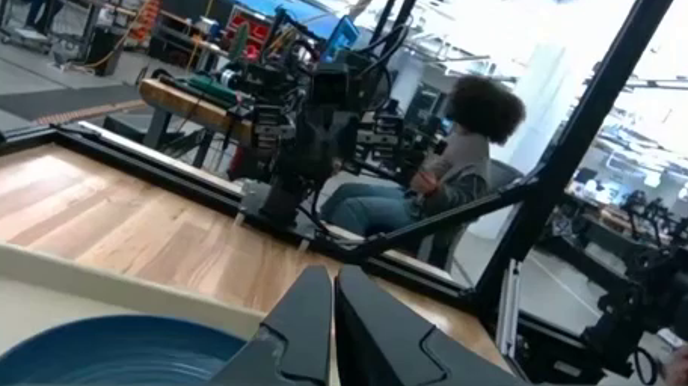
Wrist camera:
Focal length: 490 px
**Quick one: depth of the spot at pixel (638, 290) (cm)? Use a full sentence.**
The depth of the spot at pixel (638, 290) is 84.1 cm.

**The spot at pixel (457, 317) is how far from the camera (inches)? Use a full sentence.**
The spot at pixel (457, 317) lies at roughly 30.8 in from the camera.

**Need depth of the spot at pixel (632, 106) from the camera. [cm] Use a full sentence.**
The spot at pixel (632, 106) appears at a camera distance of 455.6 cm.

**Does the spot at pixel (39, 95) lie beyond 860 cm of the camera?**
No.

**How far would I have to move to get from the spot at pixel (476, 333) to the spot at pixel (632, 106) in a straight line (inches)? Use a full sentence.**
The real-world distance between the spot at pixel (476, 333) and the spot at pixel (632, 106) is approximately 180.1 in.

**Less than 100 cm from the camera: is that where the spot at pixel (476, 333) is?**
Yes.

